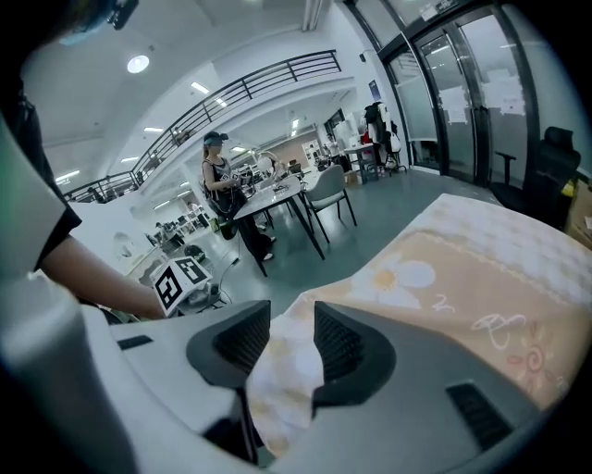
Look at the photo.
| deeper of the point at x=376, y=204 and the point at x=225, y=124 | the point at x=225, y=124 |
| deeper of the point at x=289, y=230 and the point at x=348, y=268 | the point at x=289, y=230 |
| deeper of the point at x=362, y=222 and the point at x=339, y=265 | the point at x=362, y=222 |
| distance from the point at x=362, y=222 to the point at x=381, y=200 | 0.7 metres |
| line length the point at x=289, y=230 to the point at x=376, y=204 | 1.4 metres |
| distance camera to the point at x=381, y=200 | 2.0 metres |
| the point at x=225, y=124 to the point at x=339, y=265 straight line | 4.4 metres |
